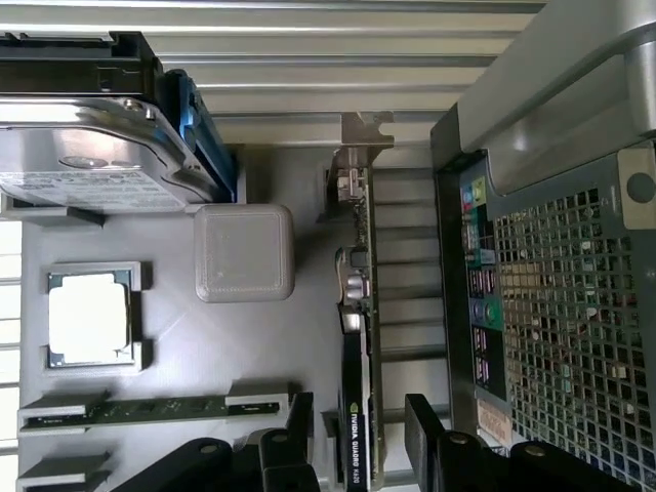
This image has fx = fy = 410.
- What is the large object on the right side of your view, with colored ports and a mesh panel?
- A desktop computer case
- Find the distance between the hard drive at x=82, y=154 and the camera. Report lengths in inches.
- Roughly 5.4 inches from the viewpoint.
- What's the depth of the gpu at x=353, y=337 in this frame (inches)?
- The depth is 7.2 inches.
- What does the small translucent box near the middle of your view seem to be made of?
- Clear plastic
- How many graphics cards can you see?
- One
